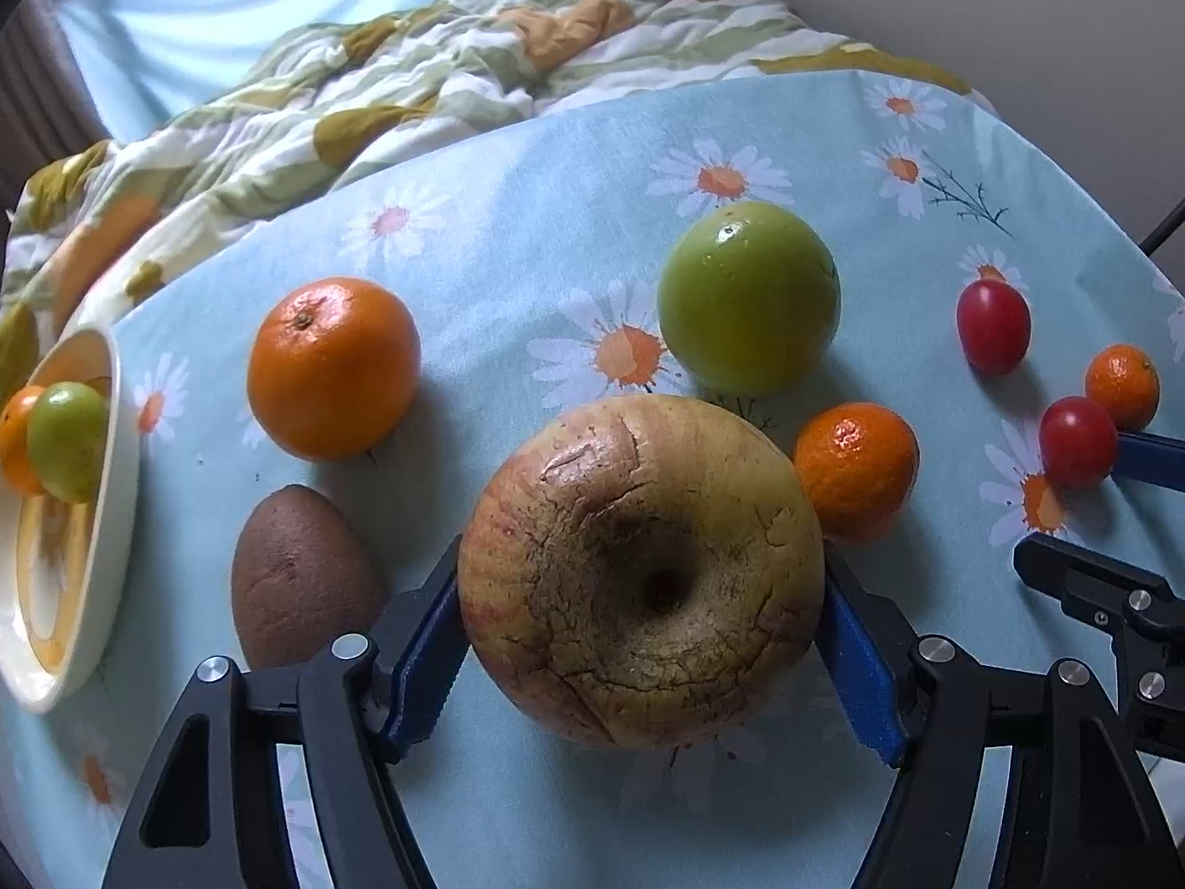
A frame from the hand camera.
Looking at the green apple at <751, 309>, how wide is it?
0.052 m
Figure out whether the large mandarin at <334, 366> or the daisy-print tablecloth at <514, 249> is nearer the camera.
The large mandarin
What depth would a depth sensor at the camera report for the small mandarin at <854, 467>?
0.115 m
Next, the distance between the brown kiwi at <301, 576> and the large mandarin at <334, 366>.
0.056 m
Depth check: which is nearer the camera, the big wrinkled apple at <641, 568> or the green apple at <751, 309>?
The big wrinkled apple
